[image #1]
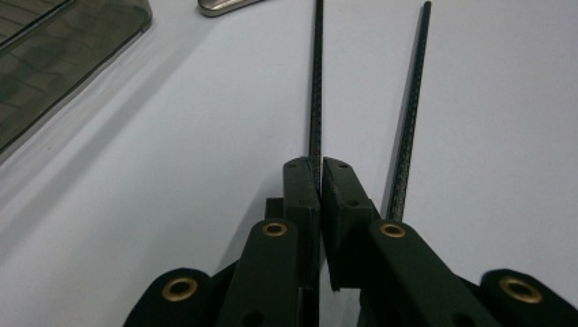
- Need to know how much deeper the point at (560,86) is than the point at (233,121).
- Approx. 0.8 inches
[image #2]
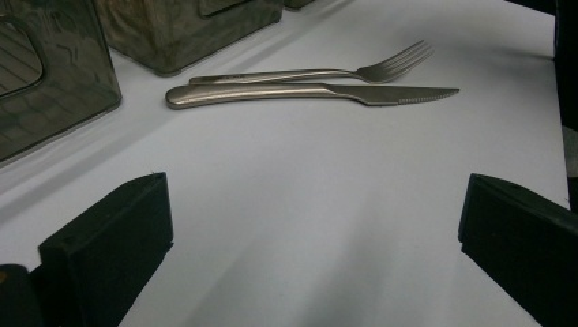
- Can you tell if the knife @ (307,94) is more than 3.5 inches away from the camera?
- Yes
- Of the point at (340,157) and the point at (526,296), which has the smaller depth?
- The point at (526,296)
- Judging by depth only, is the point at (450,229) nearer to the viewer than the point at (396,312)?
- No
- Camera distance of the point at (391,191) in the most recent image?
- Approx. 6.7 inches
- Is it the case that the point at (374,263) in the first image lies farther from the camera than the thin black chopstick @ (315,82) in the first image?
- No
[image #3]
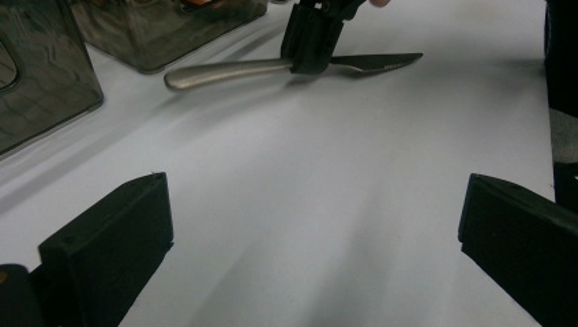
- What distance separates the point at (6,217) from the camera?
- Approx. 5.1 inches
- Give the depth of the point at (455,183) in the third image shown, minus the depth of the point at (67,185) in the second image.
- 1.5 inches
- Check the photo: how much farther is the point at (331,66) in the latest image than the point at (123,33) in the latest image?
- Approx. 2.1 inches
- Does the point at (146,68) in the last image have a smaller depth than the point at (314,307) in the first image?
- No
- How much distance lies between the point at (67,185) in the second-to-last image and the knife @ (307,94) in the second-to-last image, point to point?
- Approx. 6.0 inches
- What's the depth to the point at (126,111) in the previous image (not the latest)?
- Approx. 7.1 inches
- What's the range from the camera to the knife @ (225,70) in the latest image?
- Approx. 7.3 inches
